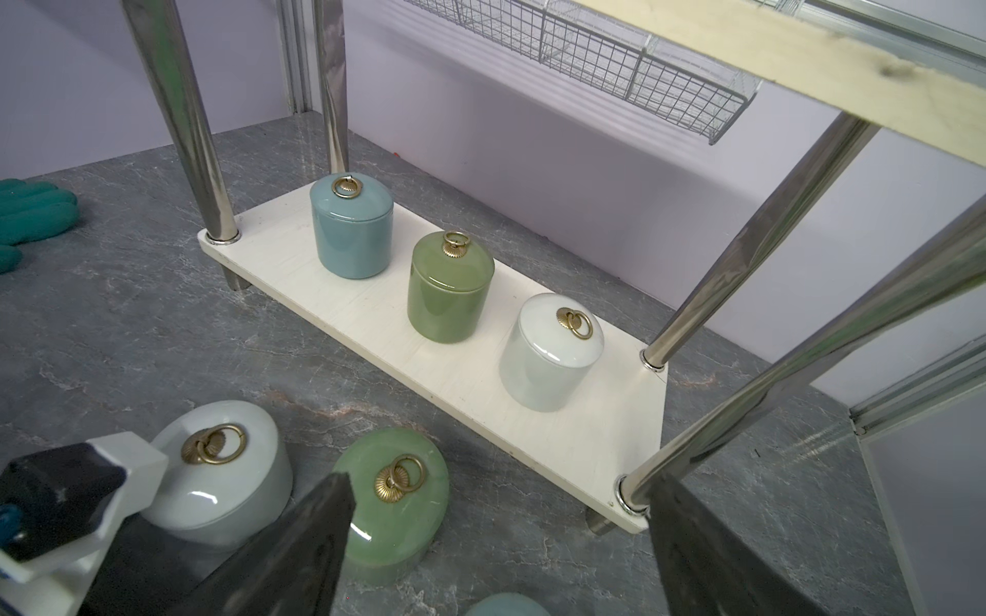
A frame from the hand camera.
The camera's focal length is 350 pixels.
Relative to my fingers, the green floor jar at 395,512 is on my left.
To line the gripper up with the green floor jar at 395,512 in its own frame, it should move 65 mm left and 121 mm down.
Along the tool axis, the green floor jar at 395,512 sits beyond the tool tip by 76 mm.
